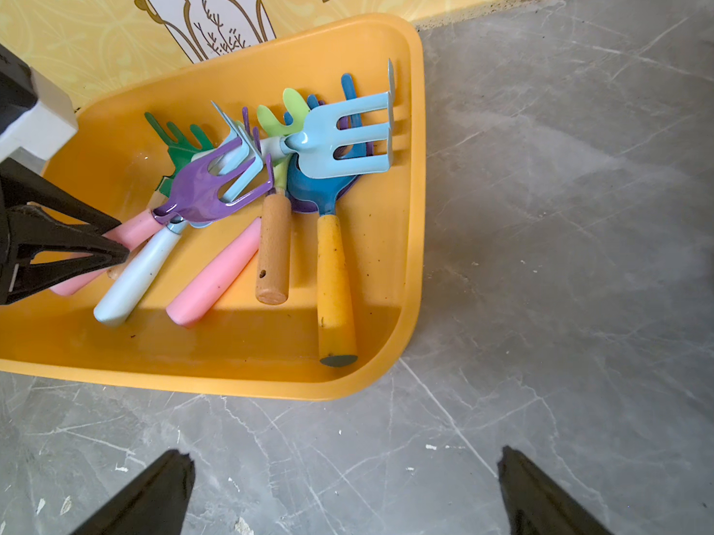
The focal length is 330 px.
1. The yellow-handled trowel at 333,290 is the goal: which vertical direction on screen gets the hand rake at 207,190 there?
Down
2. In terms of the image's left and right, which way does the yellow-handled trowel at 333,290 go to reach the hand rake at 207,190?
Left
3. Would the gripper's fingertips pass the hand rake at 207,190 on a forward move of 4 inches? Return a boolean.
False
